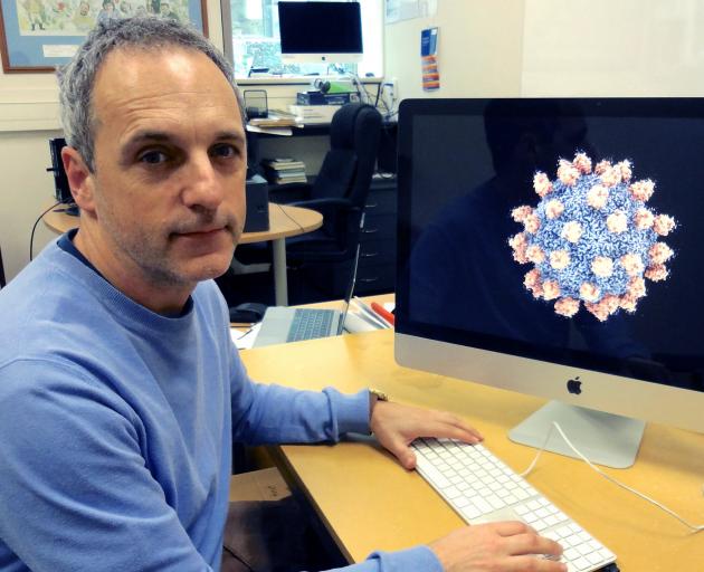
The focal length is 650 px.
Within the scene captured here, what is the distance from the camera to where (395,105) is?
4480mm

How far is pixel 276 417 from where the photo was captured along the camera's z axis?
1.10 meters

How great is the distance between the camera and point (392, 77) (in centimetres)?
442

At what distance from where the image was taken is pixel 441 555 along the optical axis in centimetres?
74

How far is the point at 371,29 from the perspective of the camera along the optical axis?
449 centimetres

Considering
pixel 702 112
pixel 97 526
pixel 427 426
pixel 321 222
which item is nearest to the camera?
pixel 97 526

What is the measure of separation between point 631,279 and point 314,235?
263 cm

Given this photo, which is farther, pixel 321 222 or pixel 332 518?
pixel 321 222

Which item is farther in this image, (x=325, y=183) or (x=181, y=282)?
(x=325, y=183)

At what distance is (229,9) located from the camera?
12.9ft

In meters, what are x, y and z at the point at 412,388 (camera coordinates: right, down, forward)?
(0.12, 0.20, 1.23)

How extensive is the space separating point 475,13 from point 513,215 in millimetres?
2726

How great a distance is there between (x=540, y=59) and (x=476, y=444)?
6.40 ft

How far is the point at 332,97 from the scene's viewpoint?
13.4 ft

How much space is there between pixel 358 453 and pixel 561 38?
1.92m

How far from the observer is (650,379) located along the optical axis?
0.92 m

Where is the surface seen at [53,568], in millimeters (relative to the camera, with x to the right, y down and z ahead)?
(-297, 280, 641)

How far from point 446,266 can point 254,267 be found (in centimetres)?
346

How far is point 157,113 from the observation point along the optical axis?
2.48 feet

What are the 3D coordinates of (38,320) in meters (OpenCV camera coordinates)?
(-0.34, 0.04, 0.71)

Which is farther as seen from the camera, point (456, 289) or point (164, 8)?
point (164, 8)

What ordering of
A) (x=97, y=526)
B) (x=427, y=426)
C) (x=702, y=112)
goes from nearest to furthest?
(x=97, y=526)
(x=702, y=112)
(x=427, y=426)

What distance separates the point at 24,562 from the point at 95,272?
329mm
